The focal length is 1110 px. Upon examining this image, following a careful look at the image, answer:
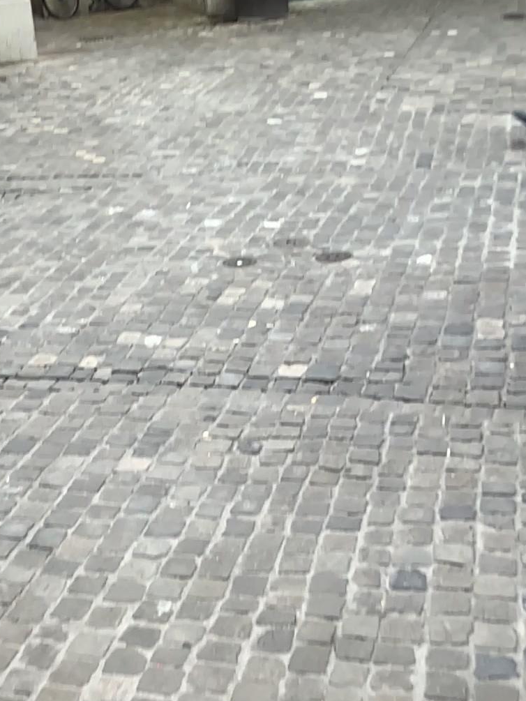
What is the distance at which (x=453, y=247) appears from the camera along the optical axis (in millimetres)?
5037

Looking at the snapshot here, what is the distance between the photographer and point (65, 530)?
3.02 m

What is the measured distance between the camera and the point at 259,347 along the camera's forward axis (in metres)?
4.22

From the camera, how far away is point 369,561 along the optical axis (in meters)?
2.80

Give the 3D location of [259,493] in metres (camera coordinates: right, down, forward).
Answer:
(-0.01, 0.41, 3.17)

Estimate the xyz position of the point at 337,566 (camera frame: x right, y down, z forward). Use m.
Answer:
(0.19, 0.55, 2.79)

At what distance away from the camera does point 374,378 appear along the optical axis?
392cm

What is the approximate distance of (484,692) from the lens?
230cm

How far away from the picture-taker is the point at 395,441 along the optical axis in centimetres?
346

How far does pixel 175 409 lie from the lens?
3756mm

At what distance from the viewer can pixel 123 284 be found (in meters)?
4.92
